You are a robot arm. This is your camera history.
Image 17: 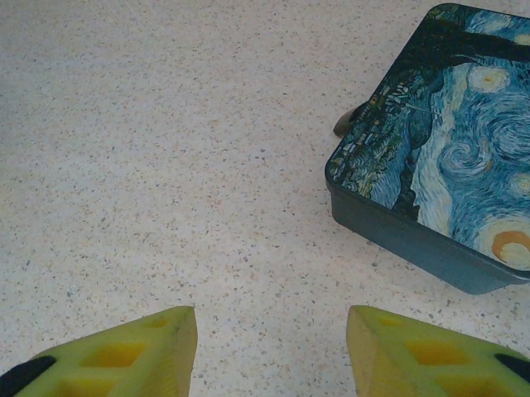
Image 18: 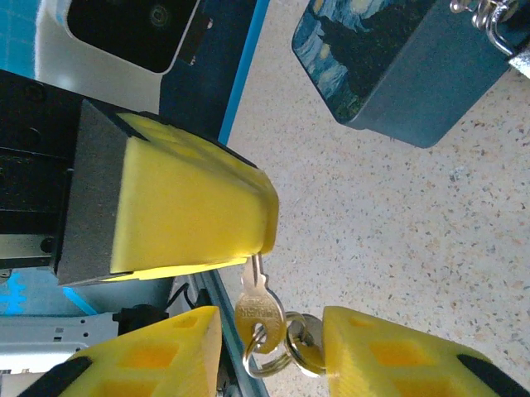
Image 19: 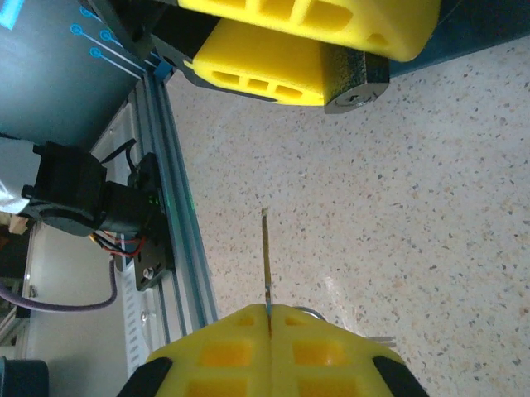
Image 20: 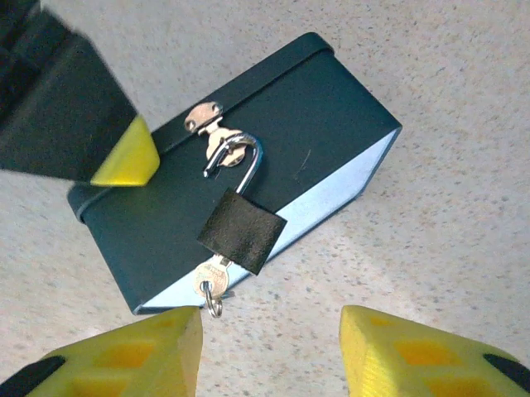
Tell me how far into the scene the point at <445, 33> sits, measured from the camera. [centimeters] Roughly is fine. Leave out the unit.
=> 33
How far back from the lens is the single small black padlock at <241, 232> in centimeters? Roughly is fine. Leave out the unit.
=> 15
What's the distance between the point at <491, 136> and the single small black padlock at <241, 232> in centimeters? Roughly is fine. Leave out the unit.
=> 27
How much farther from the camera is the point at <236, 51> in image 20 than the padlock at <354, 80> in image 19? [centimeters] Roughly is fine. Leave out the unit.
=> 26
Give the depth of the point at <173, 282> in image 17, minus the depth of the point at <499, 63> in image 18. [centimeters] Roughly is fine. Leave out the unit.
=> 10
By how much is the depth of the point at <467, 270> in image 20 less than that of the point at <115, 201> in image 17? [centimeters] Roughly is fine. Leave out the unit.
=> 7
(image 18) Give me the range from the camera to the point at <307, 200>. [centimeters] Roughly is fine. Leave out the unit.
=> 35
